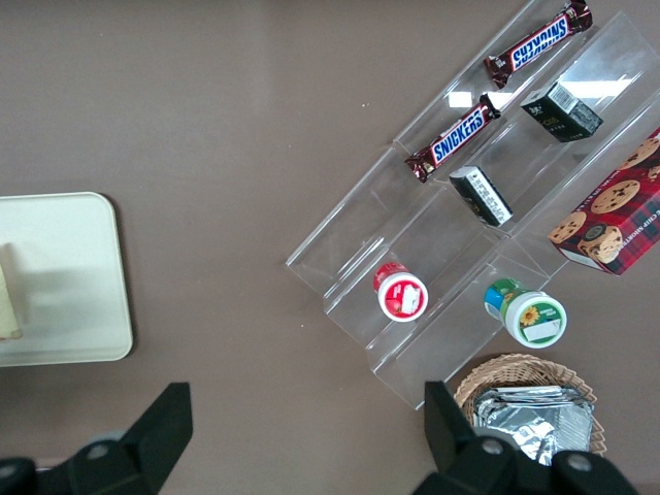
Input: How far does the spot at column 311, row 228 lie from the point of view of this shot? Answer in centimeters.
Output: 60.7 cm
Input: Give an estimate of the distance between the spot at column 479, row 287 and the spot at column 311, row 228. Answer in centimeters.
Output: 24.8 cm
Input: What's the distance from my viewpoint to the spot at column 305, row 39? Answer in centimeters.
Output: 56.5 cm
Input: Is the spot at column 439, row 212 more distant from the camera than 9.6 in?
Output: Yes
